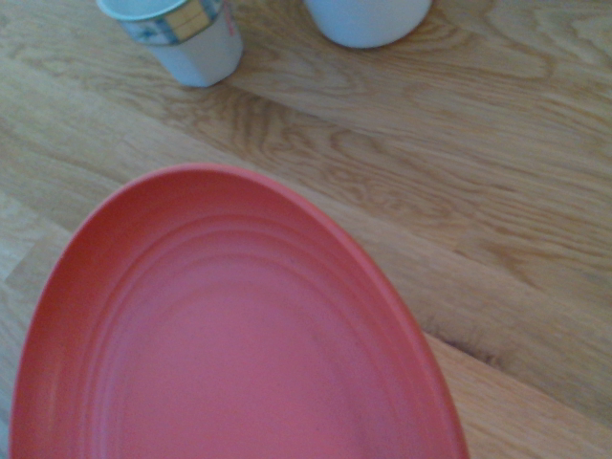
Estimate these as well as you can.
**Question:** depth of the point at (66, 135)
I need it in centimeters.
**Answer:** 43.6 cm

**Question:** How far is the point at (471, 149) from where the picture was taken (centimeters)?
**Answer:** 33.4 cm

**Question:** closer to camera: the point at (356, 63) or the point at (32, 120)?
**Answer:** The point at (356, 63)

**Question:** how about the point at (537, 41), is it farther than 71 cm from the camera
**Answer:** Nope

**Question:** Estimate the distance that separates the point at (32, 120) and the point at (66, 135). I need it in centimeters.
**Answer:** 4.3 cm

